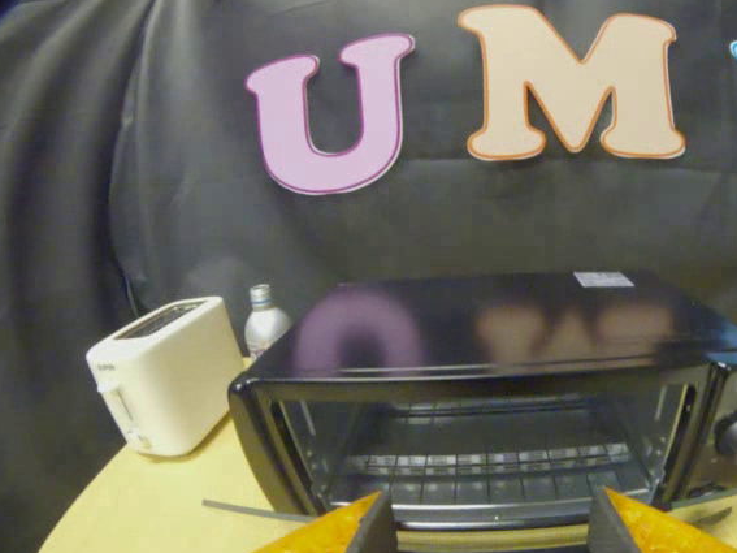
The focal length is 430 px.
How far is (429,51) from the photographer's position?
592mm

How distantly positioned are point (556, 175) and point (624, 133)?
13.5 cm

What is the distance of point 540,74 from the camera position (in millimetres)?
544

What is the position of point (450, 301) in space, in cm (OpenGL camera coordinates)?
(5.9, -2.0, -30.7)

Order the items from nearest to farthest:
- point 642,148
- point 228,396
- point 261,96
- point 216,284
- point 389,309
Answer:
point 228,396
point 389,309
point 642,148
point 261,96
point 216,284

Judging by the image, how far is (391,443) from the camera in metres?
0.330

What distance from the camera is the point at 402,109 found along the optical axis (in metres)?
0.626

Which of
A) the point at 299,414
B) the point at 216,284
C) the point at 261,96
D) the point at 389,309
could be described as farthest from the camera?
the point at 216,284

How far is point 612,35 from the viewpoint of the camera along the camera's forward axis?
19.45 inches

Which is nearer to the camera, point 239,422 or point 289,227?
point 239,422

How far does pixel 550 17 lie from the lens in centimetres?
51.7

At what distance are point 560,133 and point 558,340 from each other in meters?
0.487

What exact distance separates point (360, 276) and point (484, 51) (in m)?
0.461

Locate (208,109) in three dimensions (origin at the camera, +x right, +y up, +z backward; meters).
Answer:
(-0.338, 0.372, -0.736)

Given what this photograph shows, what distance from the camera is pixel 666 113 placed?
503 millimetres

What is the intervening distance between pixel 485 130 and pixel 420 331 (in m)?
0.466

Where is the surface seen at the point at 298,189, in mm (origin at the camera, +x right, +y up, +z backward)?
(-126, 170, -714)

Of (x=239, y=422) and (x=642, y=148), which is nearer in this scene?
(x=239, y=422)

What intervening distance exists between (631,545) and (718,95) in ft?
2.491

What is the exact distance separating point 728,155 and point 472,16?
1.606 ft

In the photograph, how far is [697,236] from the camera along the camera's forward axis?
53.4 centimetres

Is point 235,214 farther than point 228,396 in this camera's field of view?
Yes

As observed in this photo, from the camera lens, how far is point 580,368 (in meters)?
0.172
